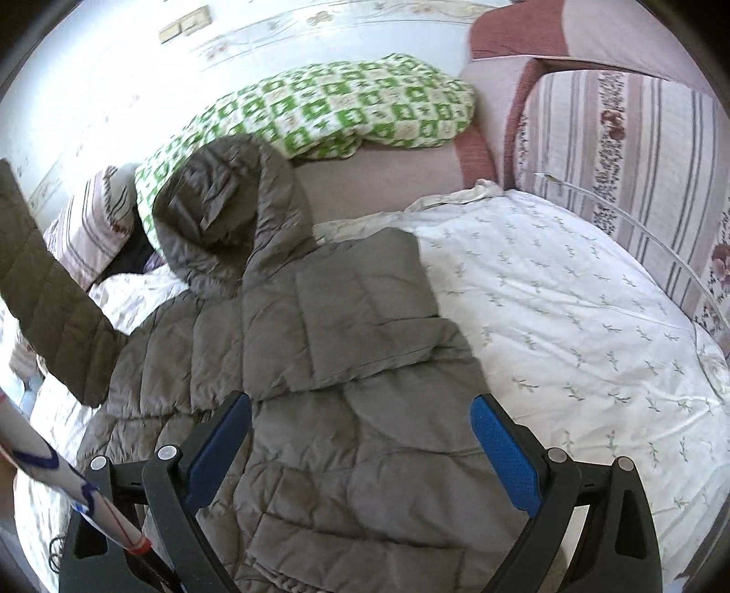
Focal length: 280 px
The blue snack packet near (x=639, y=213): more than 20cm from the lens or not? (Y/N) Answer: Blue snack packet not visible
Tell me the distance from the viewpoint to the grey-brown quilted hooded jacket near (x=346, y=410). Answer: 22.1cm
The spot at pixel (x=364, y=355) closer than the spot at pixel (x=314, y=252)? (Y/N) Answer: Y
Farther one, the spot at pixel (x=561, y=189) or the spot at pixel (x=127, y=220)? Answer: The spot at pixel (x=127, y=220)
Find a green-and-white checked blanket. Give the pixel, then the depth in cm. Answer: (x=329, y=109), 36.8cm
